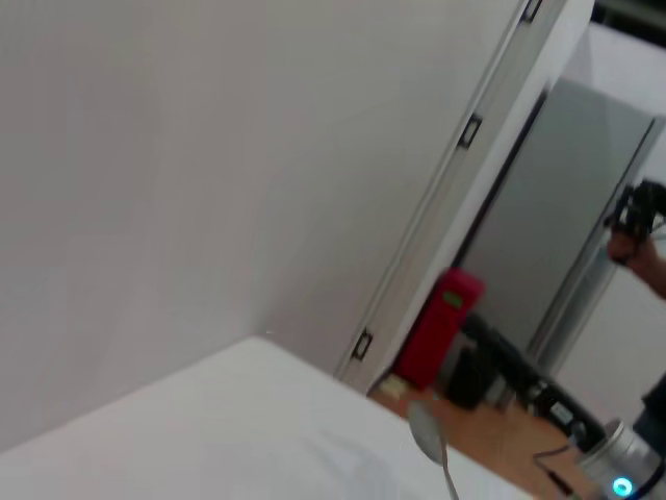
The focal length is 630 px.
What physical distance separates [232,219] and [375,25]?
10.74 inches

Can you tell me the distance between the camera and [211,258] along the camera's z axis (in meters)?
0.635

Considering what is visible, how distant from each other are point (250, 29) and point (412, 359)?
212.4cm

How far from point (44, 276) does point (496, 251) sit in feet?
7.414

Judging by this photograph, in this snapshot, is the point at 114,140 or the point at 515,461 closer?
the point at 114,140

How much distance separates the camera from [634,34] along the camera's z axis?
2.419 m

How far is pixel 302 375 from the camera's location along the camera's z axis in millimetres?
843

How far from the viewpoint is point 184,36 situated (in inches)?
16.49

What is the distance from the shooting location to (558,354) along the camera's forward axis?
8.514 feet

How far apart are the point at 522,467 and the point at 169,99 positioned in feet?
7.224

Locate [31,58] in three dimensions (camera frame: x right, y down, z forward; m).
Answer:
(-0.143, -0.095, 0.312)

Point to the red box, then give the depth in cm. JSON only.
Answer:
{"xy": [436, 322], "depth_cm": 243.3}

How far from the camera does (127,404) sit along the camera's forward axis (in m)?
0.612

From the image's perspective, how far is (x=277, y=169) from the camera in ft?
2.197

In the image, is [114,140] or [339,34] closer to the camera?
[114,140]

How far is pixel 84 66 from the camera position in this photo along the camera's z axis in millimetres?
345

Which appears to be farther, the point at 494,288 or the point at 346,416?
the point at 494,288

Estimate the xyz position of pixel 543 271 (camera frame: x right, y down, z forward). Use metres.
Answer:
(0.851, 0.073, 2.493)
